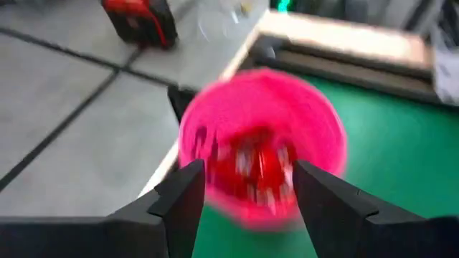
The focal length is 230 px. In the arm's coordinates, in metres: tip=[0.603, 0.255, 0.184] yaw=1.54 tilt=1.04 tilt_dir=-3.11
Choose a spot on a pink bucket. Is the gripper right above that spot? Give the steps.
Pink bucket: pixel (315, 122)
Where the gripper would land: (255, 219)
Gap right in the image ≈ 0.067 m
Gap up in the image ≈ 0.103 m
Image right, in the arm's axes = (cos(yaw), sin(yaw)) = (cos(1.54), sin(1.54)) = (0.031, 1.000)
Image up, in the arm's axes = (-sin(yaw), cos(yaw)) = (-1.000, 0.031)
Move = gap right × image right + gap up × image up = 0.067 × (0.031, 1.000) + 0.103 × (-1.000, 0.031) = (-0.101, 0.070) m
Goal = tip + move = (0.603, 0.255) + (-0.101, 0.070) = (0.502, 0.325) m
Distance to move = √((-0.101)² + 0.070²) = 0.123 m
Lined up (within 0.02 m)? 0.123 ≥ 0.02, so no
